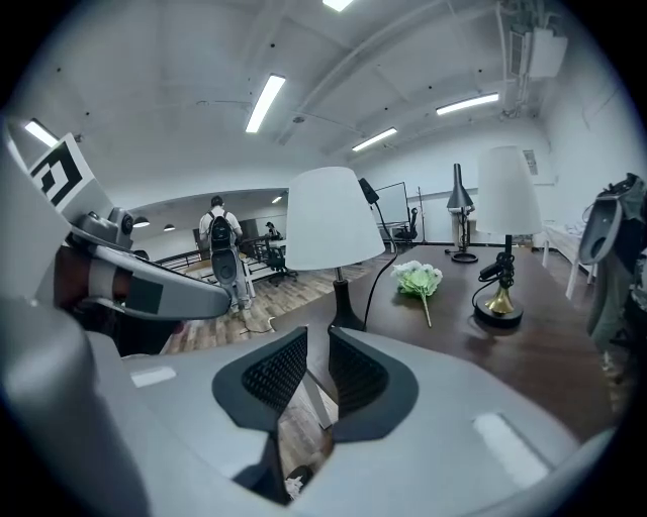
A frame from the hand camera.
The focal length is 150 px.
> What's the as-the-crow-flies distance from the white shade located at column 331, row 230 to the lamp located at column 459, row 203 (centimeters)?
Looks like 76.6 centimeters.
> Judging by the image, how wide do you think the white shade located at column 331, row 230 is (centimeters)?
I'd estimate 15.8 centimeters.
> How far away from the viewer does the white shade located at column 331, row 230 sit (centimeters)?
24.5 centimeters, roughly.
